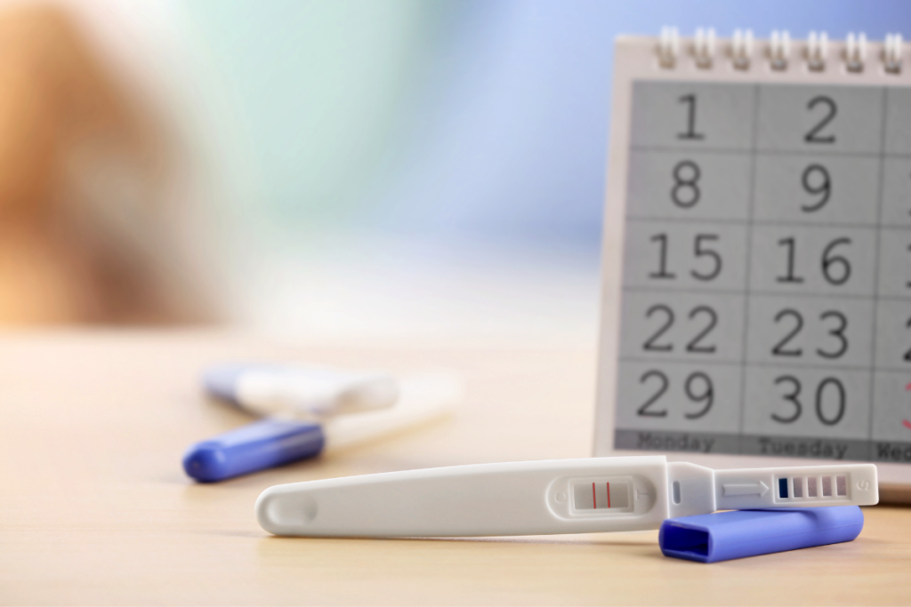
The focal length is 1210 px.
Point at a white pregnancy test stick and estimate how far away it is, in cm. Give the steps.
Pixel: (547, 496)
Edges: (256, 509), (875, 483)
Size in the image = √((875 − 256)² + (509 − 483)²) = 620 px
True size ≈ 13.7 cm
Distance from the camera = focal length × true size ÷ size in the image = 1210 × 13.7 ÷ 620 = 26.7 cm
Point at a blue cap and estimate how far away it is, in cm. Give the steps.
Pixel: (758, 531)
Edges: (657, 540), (862, 521)
Size in the image = √((862 − 657)² + (540 − 521)²) = 206 px
True size ≈ 4.4 cm
Distance from the camera = focal length × true size ÷ size in the image = 1210 × 4.4 ÷ 206 = 25.8 cm
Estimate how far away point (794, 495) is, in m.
0.264
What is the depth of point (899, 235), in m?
0.319
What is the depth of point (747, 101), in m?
0.324
